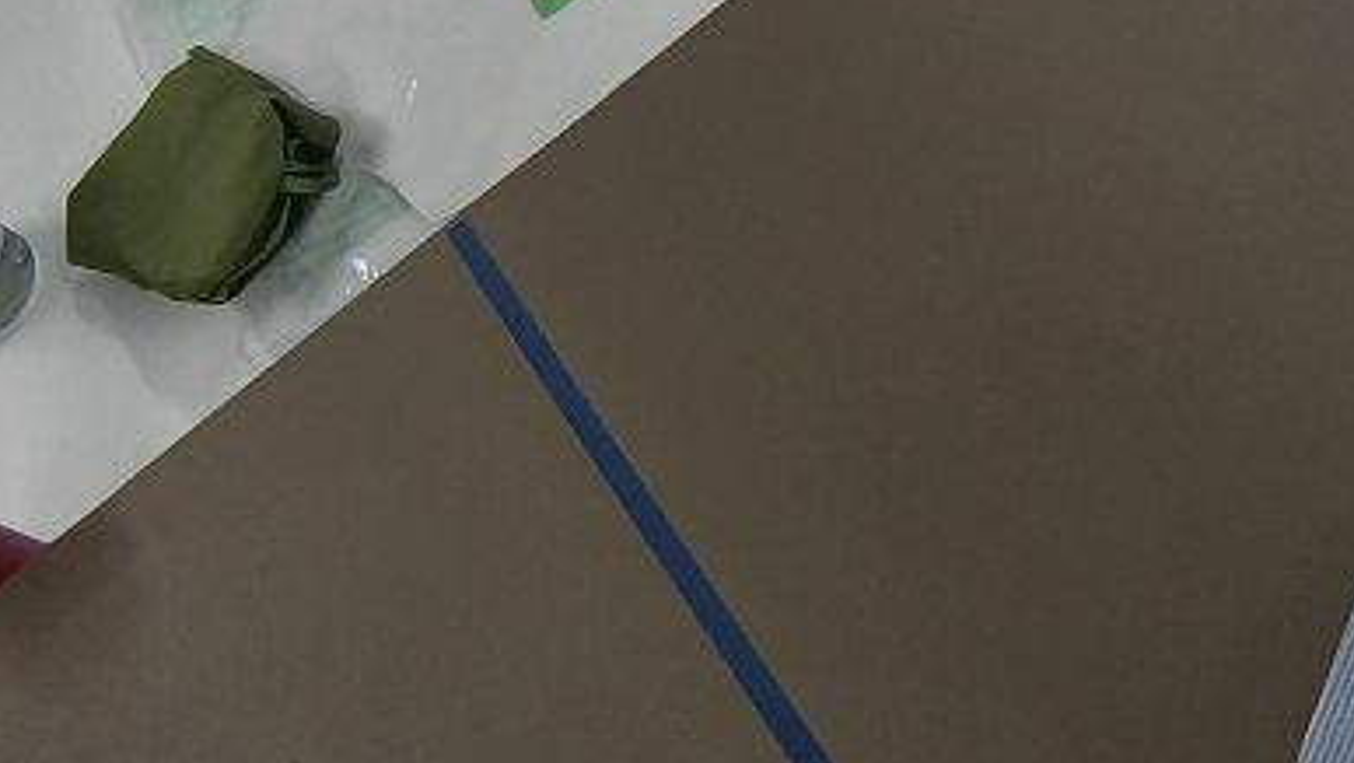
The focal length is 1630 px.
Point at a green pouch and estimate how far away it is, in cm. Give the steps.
Location: (204, 176)
Edges: (127, 282), (281, 92)
Apparent size = √((281 - 127)² + (282 - 92)²) = 245 px
Actual size ≈ 11.5 cm
Distance = focal length × actual size / apparent size = 1630 × 11.5 / 245 = 76.5 cm
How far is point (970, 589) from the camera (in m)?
0.504
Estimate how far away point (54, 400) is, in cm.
79.4
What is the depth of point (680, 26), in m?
0.776
